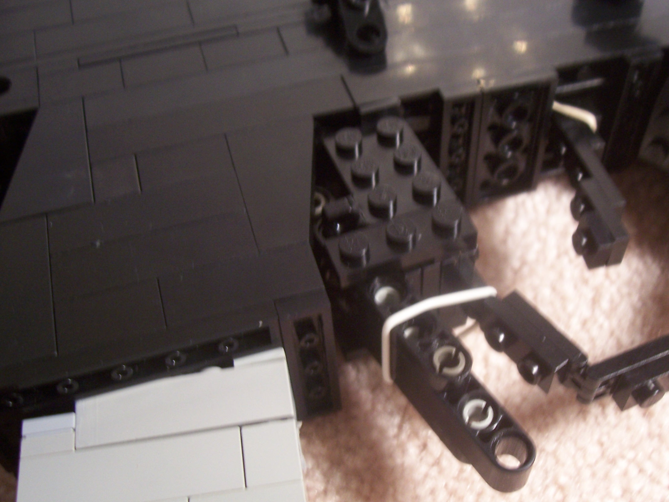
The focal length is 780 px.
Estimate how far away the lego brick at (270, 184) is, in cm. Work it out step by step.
Endpoints: (271, 124), (271, 249)
True size ≈ 2.2 cm
Size in the image = 249 - 124 = 125 px
Distance = focal length · true size / size in the image = 780 · 2.2 / 125 = 13.7 cm
